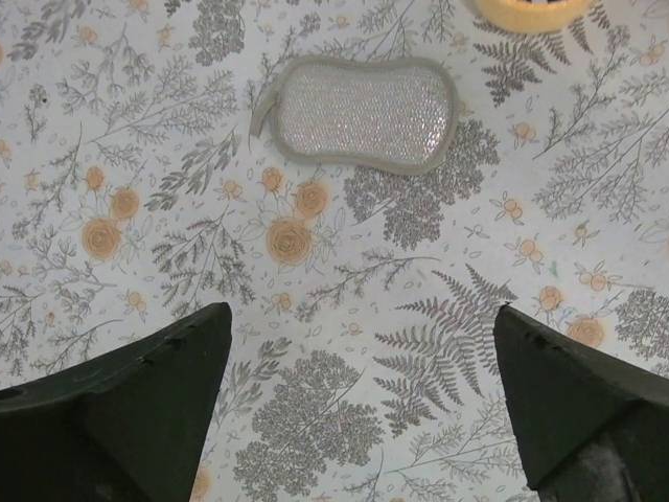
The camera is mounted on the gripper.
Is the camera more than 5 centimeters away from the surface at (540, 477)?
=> yep
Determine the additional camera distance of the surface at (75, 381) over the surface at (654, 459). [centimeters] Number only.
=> 2.3
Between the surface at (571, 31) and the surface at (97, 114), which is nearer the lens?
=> surface at (571, 31)
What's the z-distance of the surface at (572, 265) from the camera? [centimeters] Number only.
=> 34.3
